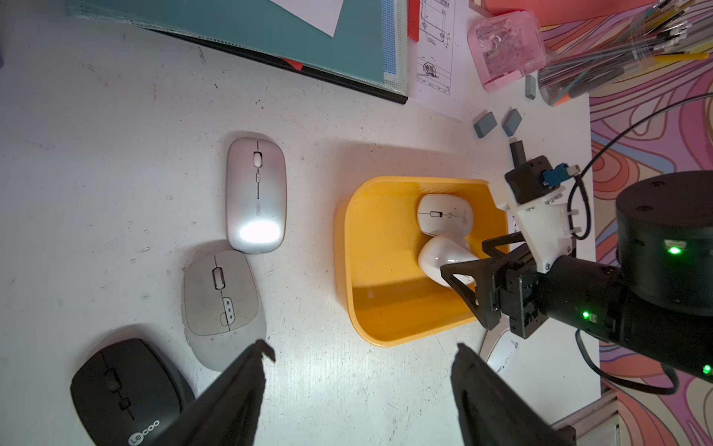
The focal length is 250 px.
Question: Quick one: depth of point <284, 243> (centimeters)?
Answer: 27.7 cm

Question: Quick one: depth of point <552, 211> (centimeters)?
Answer: 22.9 cm

Question: Quick one: depth of point <438, 22> (centimeters)?
Answer: 39.0 cm

Question: Quick one: depth of point <548, 352> (centimeters)?
Answer: 47.7 cm

Question: Quick one: depth of point <225, 306> (centimeters)?
Answer: 21.8 cm

Question: Quick one: depth of point <189, 162> (centimeters)?
Answer: 24.1 cm

